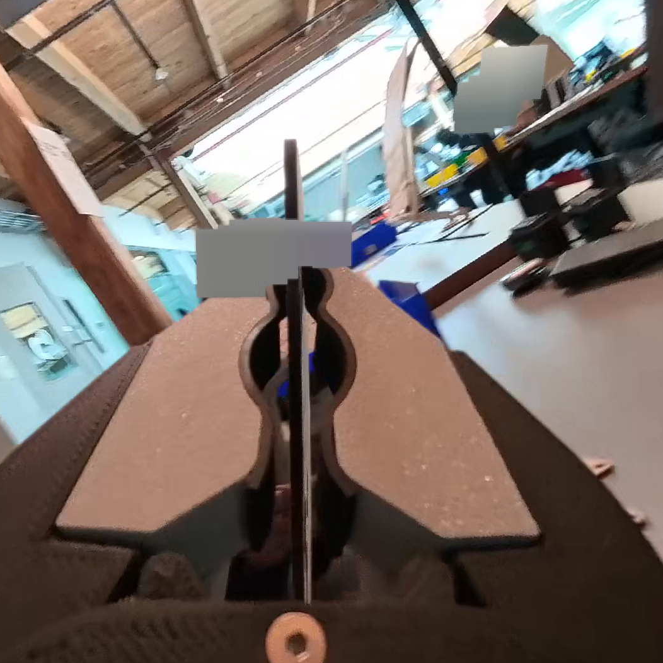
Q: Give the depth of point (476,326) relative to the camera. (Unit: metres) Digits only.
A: 0.681
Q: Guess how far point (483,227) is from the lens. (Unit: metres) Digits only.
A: 1.149
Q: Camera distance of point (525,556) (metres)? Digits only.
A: 0.066
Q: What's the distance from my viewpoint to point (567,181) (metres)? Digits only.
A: 2.736
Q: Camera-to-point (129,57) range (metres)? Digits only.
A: 4.638
